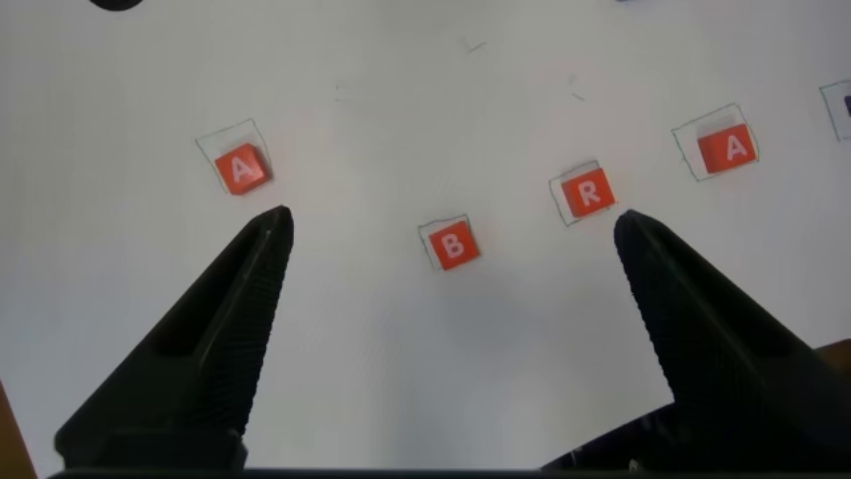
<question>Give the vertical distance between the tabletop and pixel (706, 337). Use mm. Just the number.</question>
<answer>257</answer>
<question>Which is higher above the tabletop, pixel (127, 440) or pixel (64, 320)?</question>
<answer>pixel (127, 440)</answer>
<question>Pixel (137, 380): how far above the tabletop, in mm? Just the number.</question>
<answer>271</answer>
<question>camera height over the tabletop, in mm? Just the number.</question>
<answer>341</answer>
